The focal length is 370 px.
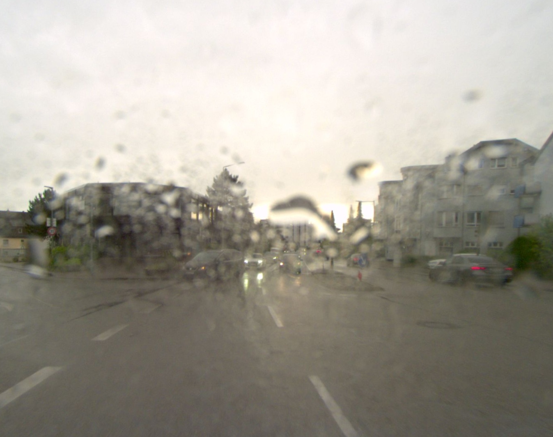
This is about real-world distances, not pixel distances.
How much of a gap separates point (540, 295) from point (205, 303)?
12.4m

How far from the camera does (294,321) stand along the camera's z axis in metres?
8.63

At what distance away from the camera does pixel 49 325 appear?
7719mm

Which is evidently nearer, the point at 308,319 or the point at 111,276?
the point at 308,319

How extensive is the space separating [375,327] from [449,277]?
12.9 meters

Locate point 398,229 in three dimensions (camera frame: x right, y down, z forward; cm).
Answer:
(1556, 166, 5259)

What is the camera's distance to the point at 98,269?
25.1m

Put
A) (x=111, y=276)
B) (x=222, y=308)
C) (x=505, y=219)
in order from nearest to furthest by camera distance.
(x=222, y=308), (x=111, y=276), (x=505, y=219)

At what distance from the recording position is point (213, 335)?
7.29m

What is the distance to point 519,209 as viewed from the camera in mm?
42185

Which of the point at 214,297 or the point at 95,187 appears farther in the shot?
the point at 95,187

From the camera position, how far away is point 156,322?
326 inches

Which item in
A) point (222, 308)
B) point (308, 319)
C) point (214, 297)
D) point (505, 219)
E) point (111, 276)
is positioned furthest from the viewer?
point (505, 219)

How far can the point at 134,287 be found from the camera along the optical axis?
15.9 meters

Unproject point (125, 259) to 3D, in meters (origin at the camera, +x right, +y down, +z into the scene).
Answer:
(-14.09, 3.78, 32.60)

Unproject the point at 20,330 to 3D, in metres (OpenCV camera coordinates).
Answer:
(-5.52, 2.37, 7.14)

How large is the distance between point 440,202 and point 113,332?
1640 inches

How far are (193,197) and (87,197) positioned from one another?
33.5ft

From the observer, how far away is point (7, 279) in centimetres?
1930

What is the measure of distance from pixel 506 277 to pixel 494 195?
98.3 ft

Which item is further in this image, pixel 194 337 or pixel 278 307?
pixel 278 307

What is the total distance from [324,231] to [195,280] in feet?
30.8

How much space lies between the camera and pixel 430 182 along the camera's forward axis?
145 ft
